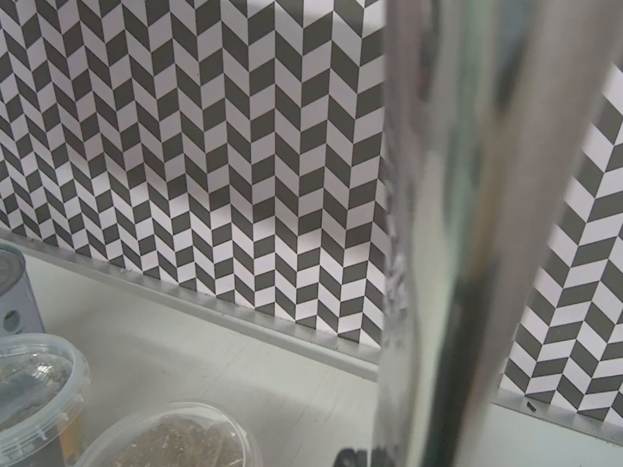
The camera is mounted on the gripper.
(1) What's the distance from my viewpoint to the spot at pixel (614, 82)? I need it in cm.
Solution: About 26.5 cm.
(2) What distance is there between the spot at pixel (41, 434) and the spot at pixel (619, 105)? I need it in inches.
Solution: Best guess: 14.8 in.
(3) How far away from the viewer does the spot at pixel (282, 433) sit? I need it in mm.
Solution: Around 361 mm.
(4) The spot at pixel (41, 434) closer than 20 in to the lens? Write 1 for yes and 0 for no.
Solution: 1
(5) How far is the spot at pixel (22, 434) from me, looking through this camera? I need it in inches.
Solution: Roughly 8.6 in from the viewpoint.
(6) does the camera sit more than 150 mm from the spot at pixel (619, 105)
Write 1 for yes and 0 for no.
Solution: 1
